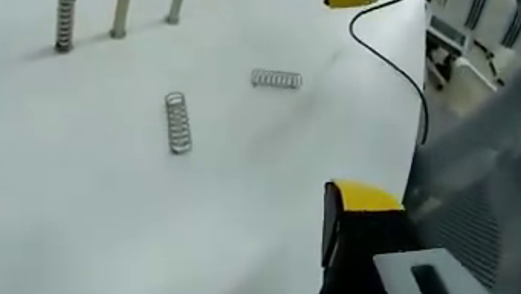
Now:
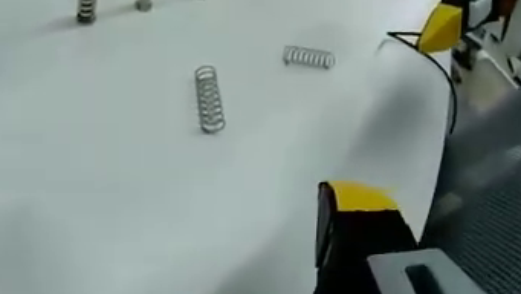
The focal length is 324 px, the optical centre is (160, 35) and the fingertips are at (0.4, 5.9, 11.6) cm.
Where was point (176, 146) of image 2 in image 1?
[149, 168]
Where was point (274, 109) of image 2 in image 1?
[242, 131]
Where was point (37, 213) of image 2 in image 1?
[25, 230]
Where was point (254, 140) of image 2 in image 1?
[225, 162]
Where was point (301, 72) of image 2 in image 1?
[270, 94]
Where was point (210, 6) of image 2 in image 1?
[182, 32]
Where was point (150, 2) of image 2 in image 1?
[124, 30]
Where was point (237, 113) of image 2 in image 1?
[206, 136]
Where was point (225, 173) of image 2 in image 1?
[195, 194]
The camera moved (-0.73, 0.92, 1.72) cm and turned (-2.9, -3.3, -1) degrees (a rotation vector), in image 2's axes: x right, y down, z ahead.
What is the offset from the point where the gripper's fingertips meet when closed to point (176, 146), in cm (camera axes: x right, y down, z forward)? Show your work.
Match in image 1: (149, 168)
Lens distortion: too large to triangulate
Estimated depth ≈ 18.8 cm
Right of the camera ≈ 1.0 cm
Down from the camera ≈ 6.7 cm
From the fingertips = (right, down, depth) - fingertips = (1.0, 6.7, 18.8) - (0.4, 5.9, 11.6) = (0.6, 0.8, 7.2) cm
Between the fingers? no
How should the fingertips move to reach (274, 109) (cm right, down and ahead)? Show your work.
Match in image 1: (242, 131)
Lens distortion: too large to triangulate
Estimated depth ≈ 22.8 cm
Right of the camera ≈ 8.5 cm
Down from the camera ≈ 5.5 cm
From the fingertips = (right, down, depth) - fingertips = (8.5, 5.5, 22.8) - (0.4, 5.9, 11.6) = (8.1, -0.4, 11.2) cm
Between the fingers? no
